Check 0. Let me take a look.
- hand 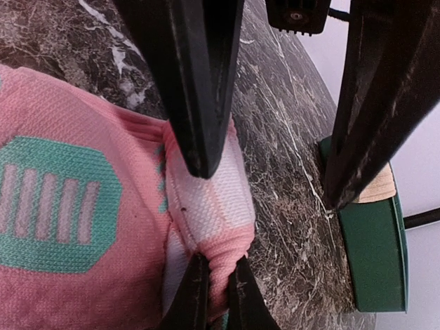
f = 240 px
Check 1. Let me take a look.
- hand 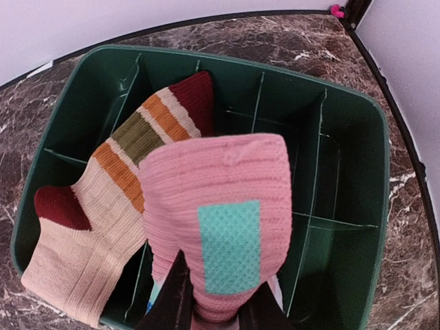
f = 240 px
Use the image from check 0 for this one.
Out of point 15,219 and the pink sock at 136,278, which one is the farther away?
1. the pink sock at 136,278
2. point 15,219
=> 1
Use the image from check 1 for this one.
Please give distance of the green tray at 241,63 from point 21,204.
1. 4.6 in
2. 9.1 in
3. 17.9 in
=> 2
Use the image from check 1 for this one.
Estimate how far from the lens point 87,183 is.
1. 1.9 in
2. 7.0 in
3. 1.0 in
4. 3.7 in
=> 2
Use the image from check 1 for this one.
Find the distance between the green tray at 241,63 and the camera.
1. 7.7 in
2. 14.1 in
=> 1
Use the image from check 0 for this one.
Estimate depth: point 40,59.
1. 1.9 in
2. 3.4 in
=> 2
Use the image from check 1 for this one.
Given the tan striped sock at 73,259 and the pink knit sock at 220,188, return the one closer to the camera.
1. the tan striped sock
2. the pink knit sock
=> 2
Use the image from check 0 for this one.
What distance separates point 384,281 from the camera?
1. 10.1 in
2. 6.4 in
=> 1
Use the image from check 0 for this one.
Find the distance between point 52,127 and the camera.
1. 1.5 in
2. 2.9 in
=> 2
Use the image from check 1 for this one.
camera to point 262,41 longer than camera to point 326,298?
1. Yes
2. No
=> 1
